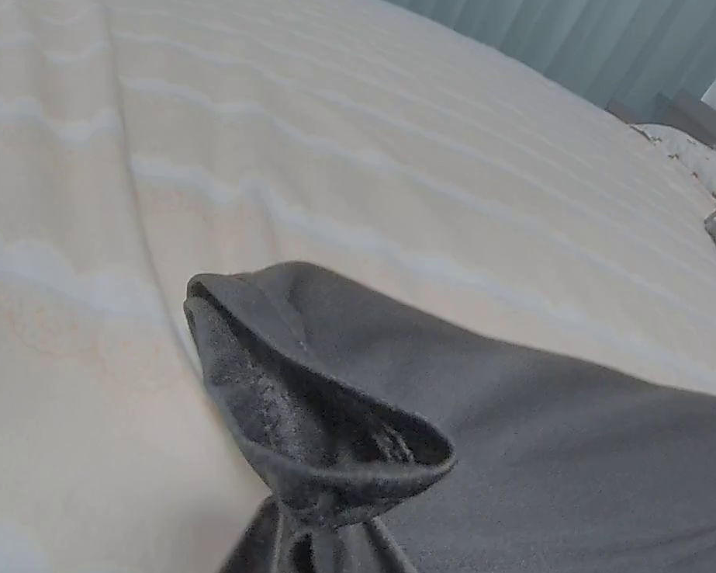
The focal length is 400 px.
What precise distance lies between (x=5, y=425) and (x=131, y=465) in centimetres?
3.3

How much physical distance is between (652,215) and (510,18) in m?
1.181

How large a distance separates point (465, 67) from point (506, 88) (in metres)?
0.074

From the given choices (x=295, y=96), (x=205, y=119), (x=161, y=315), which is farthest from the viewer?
(x=295, y=96)

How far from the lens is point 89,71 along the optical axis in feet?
0.584

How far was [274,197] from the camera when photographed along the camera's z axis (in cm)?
16.9

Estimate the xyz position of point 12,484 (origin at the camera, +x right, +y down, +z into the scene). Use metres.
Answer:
(-0.073, 0.043, 0.062)

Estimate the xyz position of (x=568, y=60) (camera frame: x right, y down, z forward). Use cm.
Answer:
(81.3, -84.4, 132.8)

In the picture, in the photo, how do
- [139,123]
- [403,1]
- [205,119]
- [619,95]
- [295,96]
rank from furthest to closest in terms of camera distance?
[619,95], [403,1], [295,96], [205,119], [139,123]

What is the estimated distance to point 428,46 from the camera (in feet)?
1.990

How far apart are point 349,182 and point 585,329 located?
0.479 ft

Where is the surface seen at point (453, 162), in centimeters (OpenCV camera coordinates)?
(6.7, -8.6, 27.4)

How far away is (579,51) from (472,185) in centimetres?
152.6

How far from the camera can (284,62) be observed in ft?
0.967

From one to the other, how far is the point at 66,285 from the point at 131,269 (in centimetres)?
2.0

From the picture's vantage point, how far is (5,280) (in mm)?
93

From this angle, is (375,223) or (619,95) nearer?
(375,223)

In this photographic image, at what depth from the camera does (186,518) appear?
7.4 centimetres

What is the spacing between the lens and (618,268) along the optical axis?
27.7 centimetres

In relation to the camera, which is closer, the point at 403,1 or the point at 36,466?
the point at 36,466

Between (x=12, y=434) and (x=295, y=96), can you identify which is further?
(x=295, y=96)

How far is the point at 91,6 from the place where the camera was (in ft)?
0.829

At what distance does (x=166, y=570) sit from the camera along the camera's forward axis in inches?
2.57
